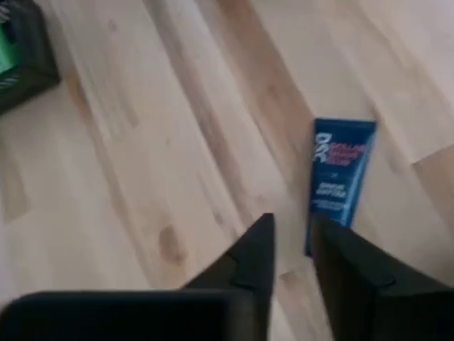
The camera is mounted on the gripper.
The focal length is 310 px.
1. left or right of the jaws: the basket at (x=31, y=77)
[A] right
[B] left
[B]
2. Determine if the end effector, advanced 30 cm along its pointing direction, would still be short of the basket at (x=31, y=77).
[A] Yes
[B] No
[B]
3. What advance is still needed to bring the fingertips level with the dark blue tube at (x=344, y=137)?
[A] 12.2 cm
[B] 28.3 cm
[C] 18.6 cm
[A]
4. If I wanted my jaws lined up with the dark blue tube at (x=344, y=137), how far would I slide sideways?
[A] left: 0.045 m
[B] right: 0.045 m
[B]
